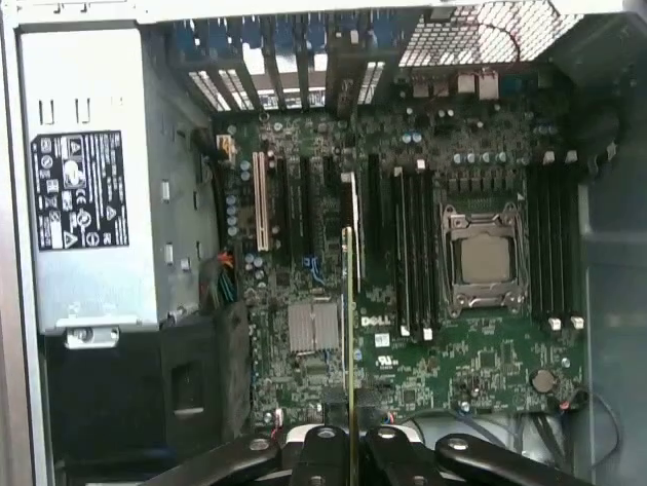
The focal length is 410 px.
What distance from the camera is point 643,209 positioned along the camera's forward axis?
0.991 ft

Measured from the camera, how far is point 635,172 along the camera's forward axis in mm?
309

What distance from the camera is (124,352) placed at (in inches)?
8.73

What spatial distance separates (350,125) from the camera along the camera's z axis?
1.153 ft

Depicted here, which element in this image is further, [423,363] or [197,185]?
[423,363]

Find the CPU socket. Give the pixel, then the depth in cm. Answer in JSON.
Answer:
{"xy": [485, 255], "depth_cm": 36.5}

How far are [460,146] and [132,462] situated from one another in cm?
34.7

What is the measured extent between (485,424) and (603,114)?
29.2 cm

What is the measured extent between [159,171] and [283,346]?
198 millimetres

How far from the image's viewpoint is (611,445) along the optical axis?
343 millimetres

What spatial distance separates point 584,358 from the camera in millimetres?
370

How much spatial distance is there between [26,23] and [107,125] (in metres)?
0.067

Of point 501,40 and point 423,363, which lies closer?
point 501,40

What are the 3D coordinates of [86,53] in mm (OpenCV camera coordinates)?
(-129, -103, 221)

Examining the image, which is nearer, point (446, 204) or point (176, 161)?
point (176, 161)

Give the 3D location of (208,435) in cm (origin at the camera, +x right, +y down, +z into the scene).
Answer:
(-7.0, 11.8, 24.6)

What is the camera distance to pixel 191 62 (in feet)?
0.861

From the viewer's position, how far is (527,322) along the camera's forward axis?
0.372 meters
